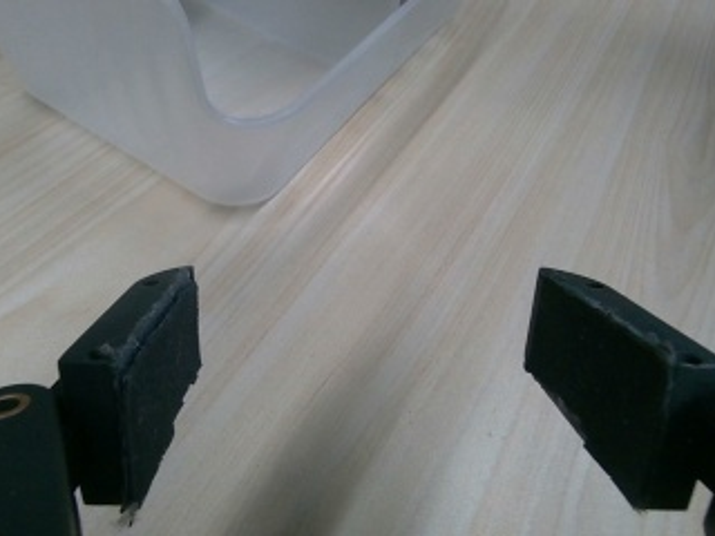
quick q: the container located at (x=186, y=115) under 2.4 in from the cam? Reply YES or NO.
NO.
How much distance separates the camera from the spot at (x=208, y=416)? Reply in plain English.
The z-distance from the camera to the spot at (x=208, y=416) is 5.7 in.
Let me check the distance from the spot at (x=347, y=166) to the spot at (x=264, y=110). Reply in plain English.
The direct distance between the spot at (x=347, y=166) and the spot at (x=264, y=110) works out to 1.9 in.
